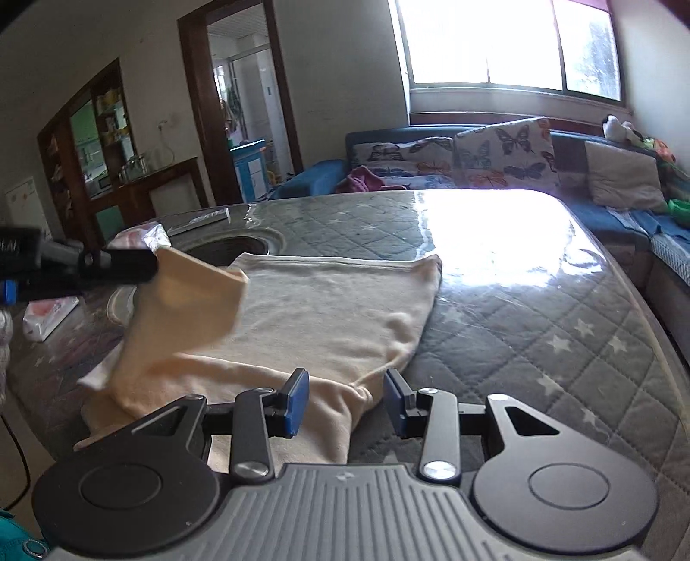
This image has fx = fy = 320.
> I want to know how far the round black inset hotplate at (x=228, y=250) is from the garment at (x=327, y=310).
About 293 mm.
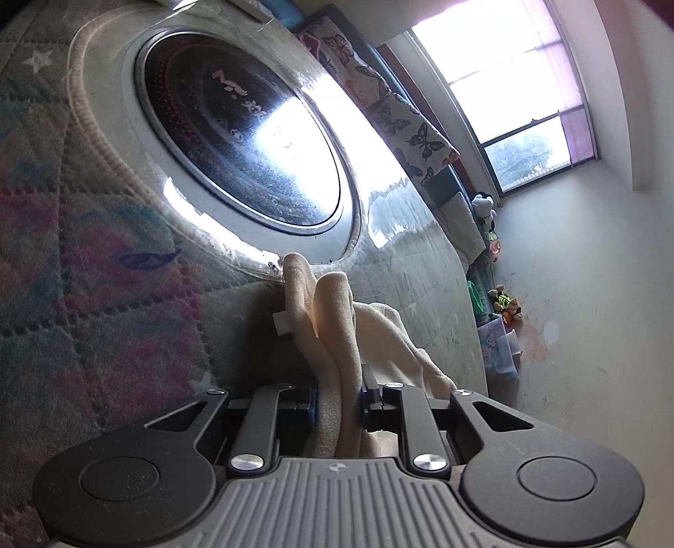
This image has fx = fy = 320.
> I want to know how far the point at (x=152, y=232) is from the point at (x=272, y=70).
About 297 mm.
